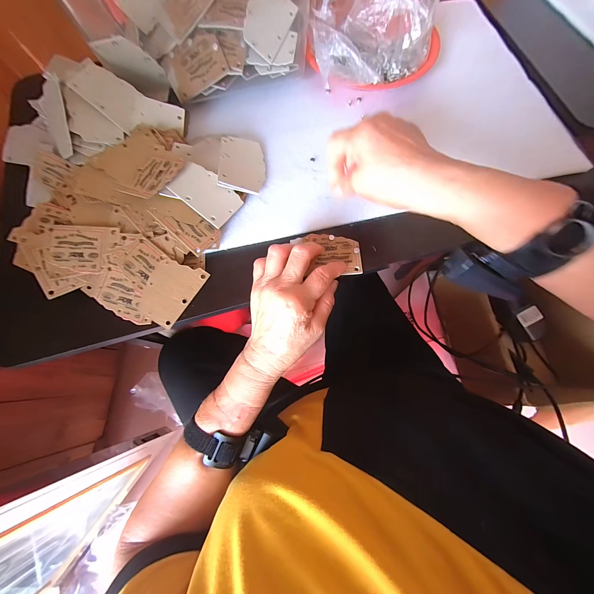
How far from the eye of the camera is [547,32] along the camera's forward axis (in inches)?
17.95

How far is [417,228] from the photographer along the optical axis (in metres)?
0.337

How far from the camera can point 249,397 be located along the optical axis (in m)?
0.262

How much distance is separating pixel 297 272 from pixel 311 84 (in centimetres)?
32.3

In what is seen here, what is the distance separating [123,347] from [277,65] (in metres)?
1.018

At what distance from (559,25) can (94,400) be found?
1.431m

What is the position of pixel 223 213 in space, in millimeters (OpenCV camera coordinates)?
(-91, -103, 314)

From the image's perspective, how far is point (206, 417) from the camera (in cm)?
26.7

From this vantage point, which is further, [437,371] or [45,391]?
[45,391]

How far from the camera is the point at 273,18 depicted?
0.337 metres

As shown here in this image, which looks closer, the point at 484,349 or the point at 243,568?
the point at 243,568

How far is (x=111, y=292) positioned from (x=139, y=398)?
25.20 inches

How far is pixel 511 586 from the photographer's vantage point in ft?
0.405

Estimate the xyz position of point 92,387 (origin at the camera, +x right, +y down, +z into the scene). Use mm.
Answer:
(-676, 298, 839)

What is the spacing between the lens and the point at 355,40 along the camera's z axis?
344mm

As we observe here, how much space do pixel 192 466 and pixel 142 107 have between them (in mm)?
431

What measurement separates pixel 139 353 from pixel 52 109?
89.1cm

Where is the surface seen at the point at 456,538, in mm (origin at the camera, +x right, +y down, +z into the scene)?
(91, 138, 145)

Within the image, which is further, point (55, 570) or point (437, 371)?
point (55, 570)

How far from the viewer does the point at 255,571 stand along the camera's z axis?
162 millimetres

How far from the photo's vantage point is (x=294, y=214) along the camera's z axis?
0.326 meters

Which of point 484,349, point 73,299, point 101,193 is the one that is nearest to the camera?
point 101,193

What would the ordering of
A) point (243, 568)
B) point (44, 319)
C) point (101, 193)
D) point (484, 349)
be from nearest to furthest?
point (243, 568) < point (101, 193) < point (44, 319) < point (484, 349)
